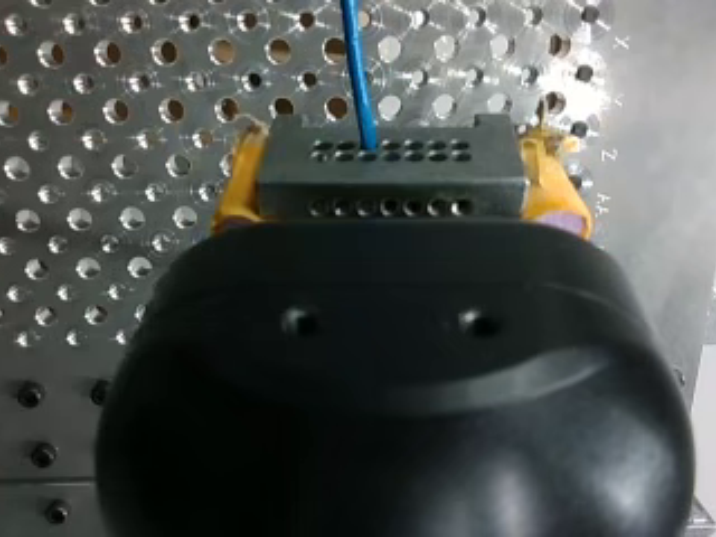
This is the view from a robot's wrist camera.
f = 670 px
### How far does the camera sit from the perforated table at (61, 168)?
0.256 metres

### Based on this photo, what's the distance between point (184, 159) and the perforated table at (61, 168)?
0.046 metres

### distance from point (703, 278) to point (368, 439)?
0.253 metres

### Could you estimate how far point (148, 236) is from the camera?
0.264 metres

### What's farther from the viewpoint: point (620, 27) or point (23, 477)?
Point (23, 477)

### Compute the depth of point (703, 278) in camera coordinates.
0.276 metres

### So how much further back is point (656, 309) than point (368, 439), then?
0.214 metres

